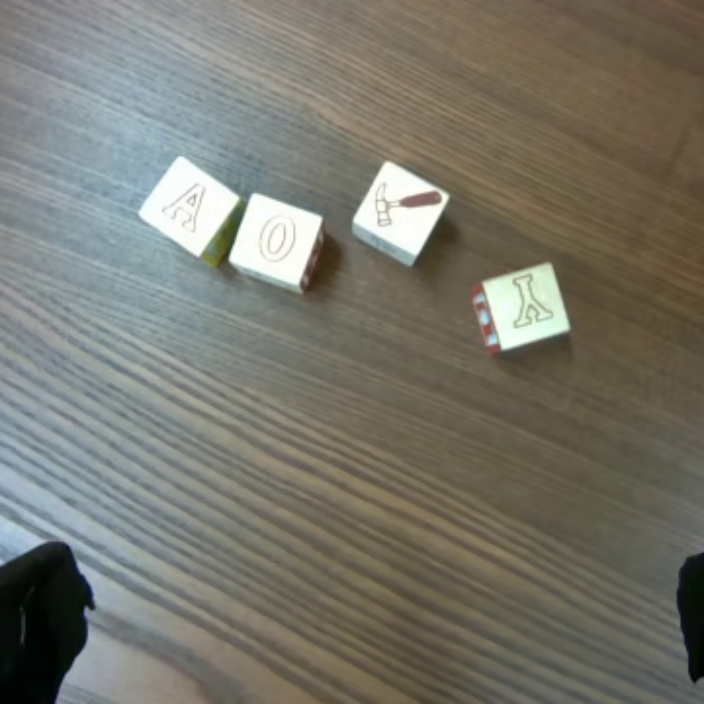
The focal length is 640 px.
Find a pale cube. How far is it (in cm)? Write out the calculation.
Pixel: (405, 202)
Edge pixels: (367, 196), (431, 231)
Size in the image = sqrt((431 - 367)^2 + (231 - 196)^2) = 73 px
Real size: about 2.9 cm
Depth = focal length * real size / size in the image = 640 * 2.9 / 73 = 25.4 cm
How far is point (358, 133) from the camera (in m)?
0.289
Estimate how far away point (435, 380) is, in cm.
28.8
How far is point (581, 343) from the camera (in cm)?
29.2
